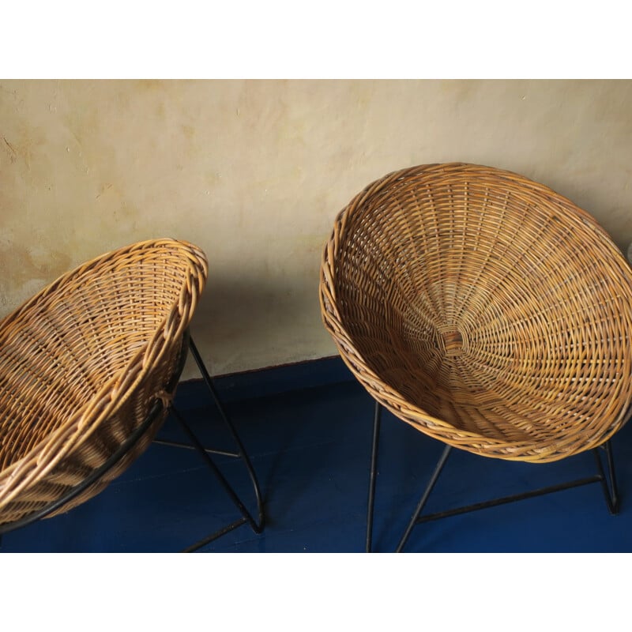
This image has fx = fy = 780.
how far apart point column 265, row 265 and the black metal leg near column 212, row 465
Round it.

~54 centimeters

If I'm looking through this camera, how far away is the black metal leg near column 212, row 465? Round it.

Approximately 151 centimeters.

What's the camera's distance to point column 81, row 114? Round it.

Roughly 155 centimeters.

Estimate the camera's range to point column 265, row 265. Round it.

The depth is 186 centimeters.

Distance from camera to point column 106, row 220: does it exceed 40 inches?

Yep

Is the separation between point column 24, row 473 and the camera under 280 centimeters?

Yep

